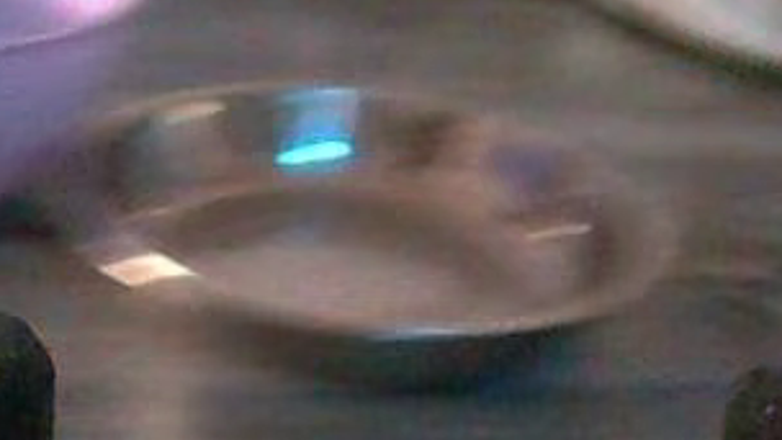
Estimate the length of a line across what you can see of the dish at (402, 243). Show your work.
True size ≈ 14.6 cm
Endpoints: (87, 154), (621, 306)
Size in pixels = √((621 - 87)² + (306 - 154)²) = 555 px
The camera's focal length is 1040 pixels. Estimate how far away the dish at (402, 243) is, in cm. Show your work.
Depth = focal length × true size / size in pixels = 1040 × 14.6 / 555 = 27.4 cm
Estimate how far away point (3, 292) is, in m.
0.269
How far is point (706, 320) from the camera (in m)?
0.299
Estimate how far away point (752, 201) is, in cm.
38.9
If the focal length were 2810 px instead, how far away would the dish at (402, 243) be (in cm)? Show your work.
Depth = focal length × true size / size in pixels = 2810 × 14.6 / 555 = 73.9 cm
